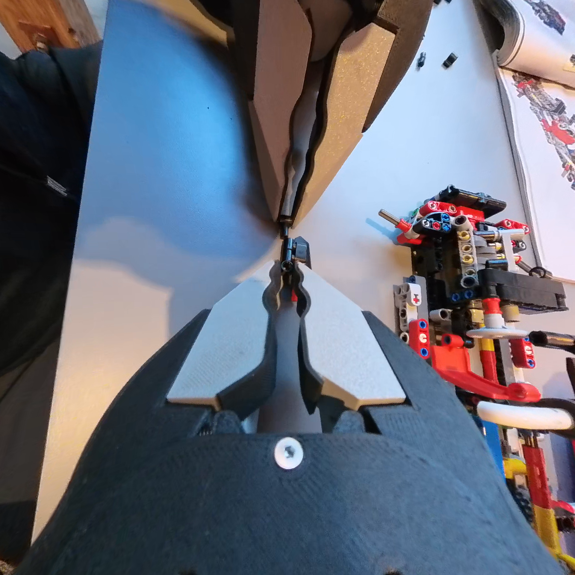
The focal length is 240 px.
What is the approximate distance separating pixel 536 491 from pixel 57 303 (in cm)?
32.8

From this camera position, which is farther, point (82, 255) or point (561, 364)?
point (561, 364)

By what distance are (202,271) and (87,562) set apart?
12.2 cm

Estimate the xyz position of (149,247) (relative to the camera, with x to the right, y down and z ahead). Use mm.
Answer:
(-81, -24, 142)

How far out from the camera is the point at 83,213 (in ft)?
0.452

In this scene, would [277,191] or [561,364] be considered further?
[561,364]

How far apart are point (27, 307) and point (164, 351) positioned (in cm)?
18.7

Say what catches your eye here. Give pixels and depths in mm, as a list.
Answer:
- small black connector (295,250): 155 mm

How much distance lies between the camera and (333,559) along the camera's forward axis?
38mm

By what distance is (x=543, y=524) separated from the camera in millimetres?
108

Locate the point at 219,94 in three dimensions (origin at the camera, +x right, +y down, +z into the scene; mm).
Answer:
(-50, -144, 180)

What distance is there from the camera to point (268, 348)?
0.079m

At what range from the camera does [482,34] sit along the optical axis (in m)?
0.285

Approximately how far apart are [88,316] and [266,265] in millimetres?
96

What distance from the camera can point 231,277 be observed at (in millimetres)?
148

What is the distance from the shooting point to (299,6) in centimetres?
10.6

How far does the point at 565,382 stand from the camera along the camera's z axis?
18.4 cm

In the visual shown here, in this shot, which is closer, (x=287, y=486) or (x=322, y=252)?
(x=287, y=486)
